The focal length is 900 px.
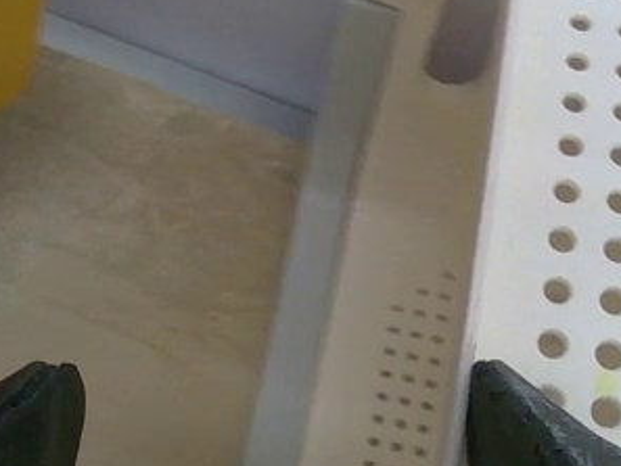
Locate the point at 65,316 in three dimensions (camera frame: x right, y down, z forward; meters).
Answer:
(-0.100, 0.034, 0.367)

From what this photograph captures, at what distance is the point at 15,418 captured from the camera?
0.11 m

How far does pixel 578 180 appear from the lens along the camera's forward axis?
0.544 feet

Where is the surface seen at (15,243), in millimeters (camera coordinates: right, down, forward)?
(-121, 4, 371)

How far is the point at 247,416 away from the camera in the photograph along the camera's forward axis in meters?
0.38

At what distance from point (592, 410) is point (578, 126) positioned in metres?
0.06

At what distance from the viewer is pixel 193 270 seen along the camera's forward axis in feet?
1.28

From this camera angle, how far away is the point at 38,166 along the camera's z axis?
0.39 m

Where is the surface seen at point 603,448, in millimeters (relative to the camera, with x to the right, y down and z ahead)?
(34, 25, 103)

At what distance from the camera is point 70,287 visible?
0.37 meters

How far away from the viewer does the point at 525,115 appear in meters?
0.17

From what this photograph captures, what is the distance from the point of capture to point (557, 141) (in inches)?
6.65

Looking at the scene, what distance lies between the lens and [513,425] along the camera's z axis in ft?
0.37

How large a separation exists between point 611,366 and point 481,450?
0.04m

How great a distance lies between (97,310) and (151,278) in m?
0.03
